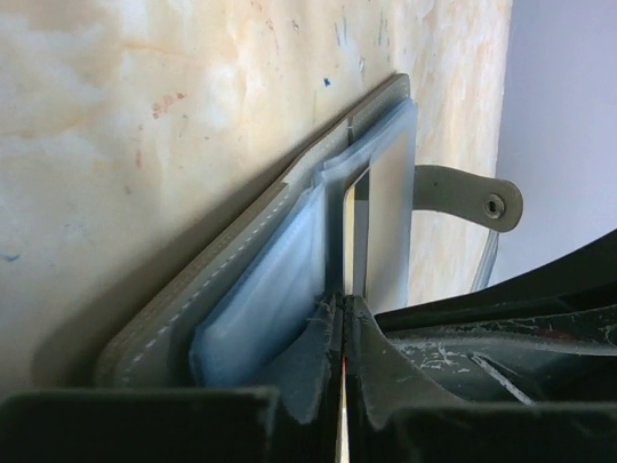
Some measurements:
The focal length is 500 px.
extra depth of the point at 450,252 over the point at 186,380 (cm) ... 27
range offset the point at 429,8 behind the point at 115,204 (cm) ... 14
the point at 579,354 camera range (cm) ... 16
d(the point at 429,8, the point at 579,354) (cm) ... 16
